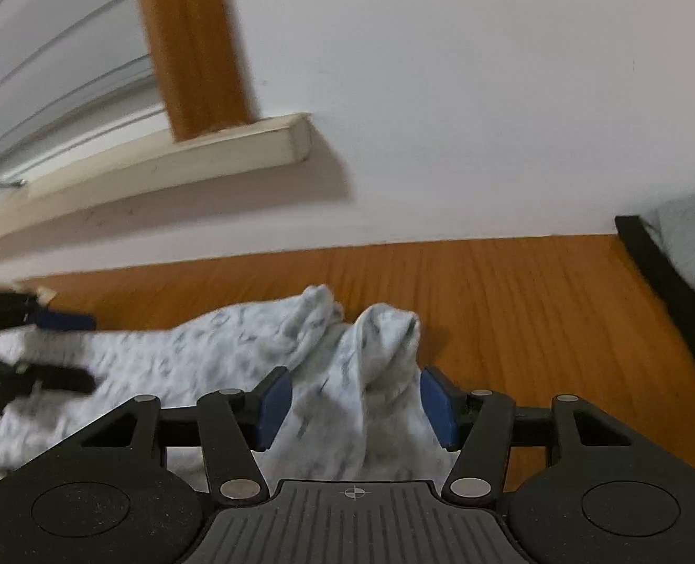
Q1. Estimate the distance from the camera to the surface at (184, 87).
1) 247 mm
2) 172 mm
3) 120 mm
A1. 1

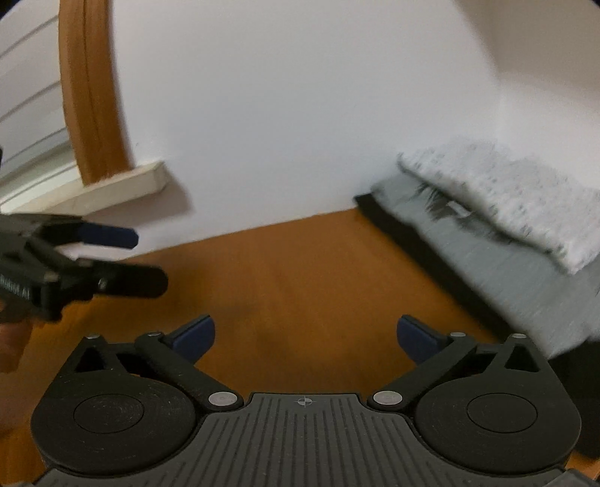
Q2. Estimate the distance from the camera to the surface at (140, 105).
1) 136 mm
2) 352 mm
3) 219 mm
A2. 3

